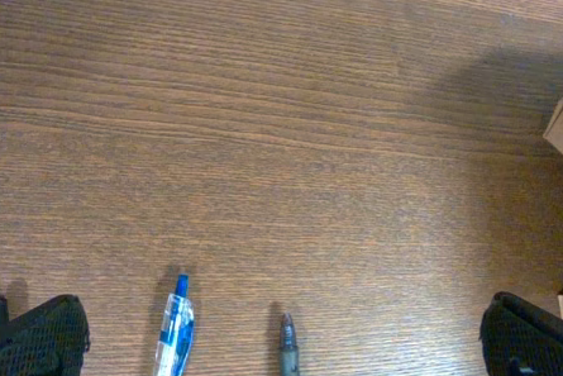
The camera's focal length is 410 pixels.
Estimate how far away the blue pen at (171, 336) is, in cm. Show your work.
True span ~ 1.6 cm
Endpoints: (160, 334), (191, 340)
Span in pixels = sqrt((191 - 160)**2 + (340 - 334)**2) = 32 px
Distance from the camera = focal length * true span / span in pixels = 410 * 1.6 / 32 = 20.5 cm
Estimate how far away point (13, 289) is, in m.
0.198
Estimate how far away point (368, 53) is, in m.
0.256
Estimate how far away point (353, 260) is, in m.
0.236
